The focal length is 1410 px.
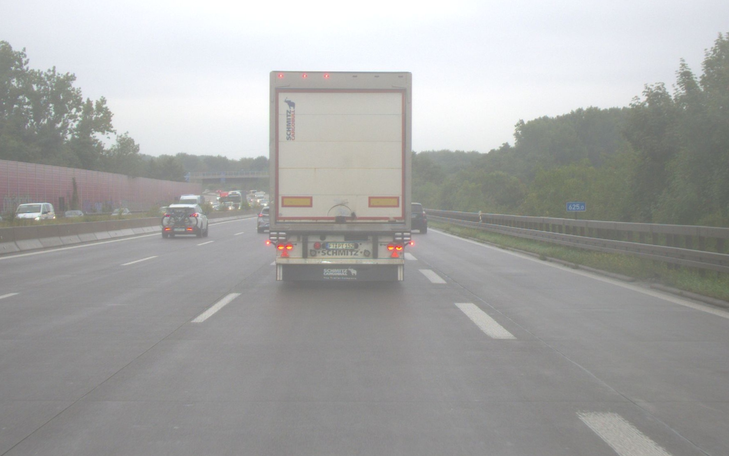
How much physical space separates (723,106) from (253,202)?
19.7 metres

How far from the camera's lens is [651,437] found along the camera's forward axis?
30.7ft

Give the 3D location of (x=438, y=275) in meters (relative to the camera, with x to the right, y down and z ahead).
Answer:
(1.59, 1.03, 30.59)

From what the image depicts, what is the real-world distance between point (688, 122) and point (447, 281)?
23.7 meters

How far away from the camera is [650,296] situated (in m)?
23.9

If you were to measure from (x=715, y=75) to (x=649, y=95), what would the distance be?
18.3 ft

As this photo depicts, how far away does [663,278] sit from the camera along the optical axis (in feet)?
94.4

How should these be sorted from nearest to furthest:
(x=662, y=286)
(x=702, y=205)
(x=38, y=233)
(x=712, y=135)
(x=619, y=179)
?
(x=662, y=286)
(x=702, y=205)
(x=712, y=135)
(x=38, y=233)
(x=619, y=179)

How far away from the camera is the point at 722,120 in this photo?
41.6m

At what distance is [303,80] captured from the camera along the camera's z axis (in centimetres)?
2462

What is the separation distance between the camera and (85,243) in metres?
50.5

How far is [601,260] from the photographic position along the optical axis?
3507cm

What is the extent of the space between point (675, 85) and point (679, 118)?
1.61m

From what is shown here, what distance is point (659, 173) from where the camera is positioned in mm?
51205

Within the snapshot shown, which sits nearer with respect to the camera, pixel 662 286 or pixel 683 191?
pixel 662 286

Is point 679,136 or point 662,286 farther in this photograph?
point 679,136

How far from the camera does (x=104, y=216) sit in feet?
201

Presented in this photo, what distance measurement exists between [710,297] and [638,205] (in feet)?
95.0

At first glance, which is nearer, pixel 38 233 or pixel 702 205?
pixel 702 205

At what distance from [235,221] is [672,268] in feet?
32.5

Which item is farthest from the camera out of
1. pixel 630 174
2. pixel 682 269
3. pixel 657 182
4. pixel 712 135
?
pixel 630 174

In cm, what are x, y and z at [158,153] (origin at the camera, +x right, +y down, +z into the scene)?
(-356, -127, 2426)

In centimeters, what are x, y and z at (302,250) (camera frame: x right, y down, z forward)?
(-110, 38, 2473)
